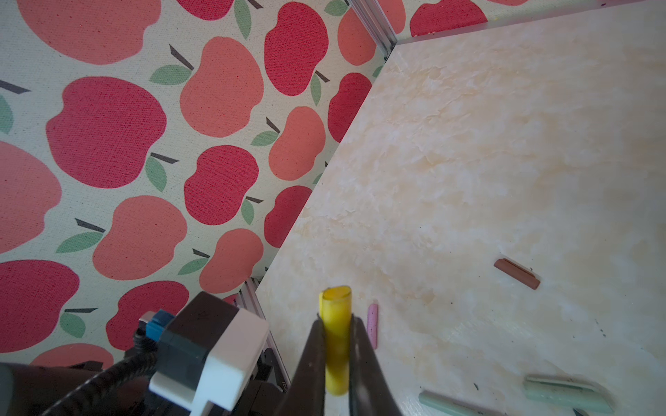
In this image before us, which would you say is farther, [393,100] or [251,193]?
[251,193]

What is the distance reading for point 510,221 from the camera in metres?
0.292

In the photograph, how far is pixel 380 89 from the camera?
0.577 meters

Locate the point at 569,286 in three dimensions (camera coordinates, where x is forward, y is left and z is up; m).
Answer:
(0.237, -0.237, -0.085)

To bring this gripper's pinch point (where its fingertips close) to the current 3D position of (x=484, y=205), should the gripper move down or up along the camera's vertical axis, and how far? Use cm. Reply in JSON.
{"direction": "up", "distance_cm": 4.0}

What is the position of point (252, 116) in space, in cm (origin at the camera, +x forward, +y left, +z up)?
(52.9, 19.2, 17.3)

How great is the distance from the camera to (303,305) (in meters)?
0.477

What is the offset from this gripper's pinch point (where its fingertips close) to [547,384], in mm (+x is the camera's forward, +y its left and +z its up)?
(125, -200, -114)

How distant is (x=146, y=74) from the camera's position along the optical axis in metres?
0.410

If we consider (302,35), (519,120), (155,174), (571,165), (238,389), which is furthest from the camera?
(302,35)

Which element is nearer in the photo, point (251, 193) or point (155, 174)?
point (155, 174)

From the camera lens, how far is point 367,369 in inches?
2.55

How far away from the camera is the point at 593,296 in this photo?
22.4cm

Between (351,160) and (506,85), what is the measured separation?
1.003 feet

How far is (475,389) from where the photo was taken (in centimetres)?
25.5

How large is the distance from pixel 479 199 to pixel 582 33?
252 mm

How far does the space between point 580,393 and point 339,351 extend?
274 millimetres

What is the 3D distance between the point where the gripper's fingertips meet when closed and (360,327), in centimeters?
1.7

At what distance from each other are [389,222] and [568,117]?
268 millimetres

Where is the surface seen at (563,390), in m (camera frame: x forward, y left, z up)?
(0.210, -0.204, -0.163)

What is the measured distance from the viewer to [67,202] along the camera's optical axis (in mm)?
408

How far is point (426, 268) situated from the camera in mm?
339

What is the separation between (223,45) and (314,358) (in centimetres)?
55.3

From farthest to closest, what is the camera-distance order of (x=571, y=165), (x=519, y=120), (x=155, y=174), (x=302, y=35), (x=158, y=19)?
(x=302, y=35)
(x=155, y=174)
(x=158, y=19)
(x=519, y=120)
(x=571, y=165)

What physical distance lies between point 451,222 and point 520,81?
22.5 centimetres

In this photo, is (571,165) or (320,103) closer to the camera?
(571,165)

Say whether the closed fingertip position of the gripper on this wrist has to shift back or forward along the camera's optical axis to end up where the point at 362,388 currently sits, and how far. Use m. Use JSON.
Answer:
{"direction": "back", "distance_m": 0.035}
